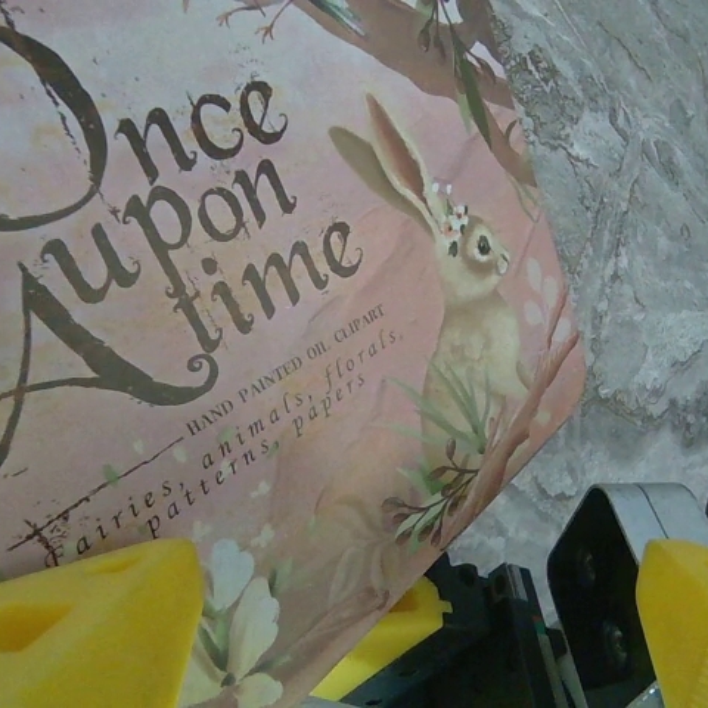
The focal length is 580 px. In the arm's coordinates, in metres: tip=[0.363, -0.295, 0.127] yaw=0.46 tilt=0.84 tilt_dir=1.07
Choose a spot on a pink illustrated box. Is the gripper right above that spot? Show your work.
Pink illustrated box: at (226, 295)
Where the gripper would land: (323, 533)
Offset right in the image ≈ -0.020 m
Offset up in the image ≈ 0.045 m
Image right, in the arm's axes = (cos(yaw), sin(yaw)) = (cos(0.46), sin(0.46)) = (0.896, 0.444)
Image up, in the arm's axes = (-sin(yaw), cos(yaw)) = (-0.444, 0.896)
Move = offset right · image right + offset up · image up = -0.020 · (0.896, 0.444) + 0.045 · (-0.444, 0.896) = (-0.038, 0.031) m
New position = tip + move = (0.363, -0.295) + (-0.038, 0.031) = (0.325, -0.264) m
Distance to move = √((-0.038)² + 0.031²) = 0.049 m
Lined up (within 0.02 m)? 0.049 ≥ 0.02, so no
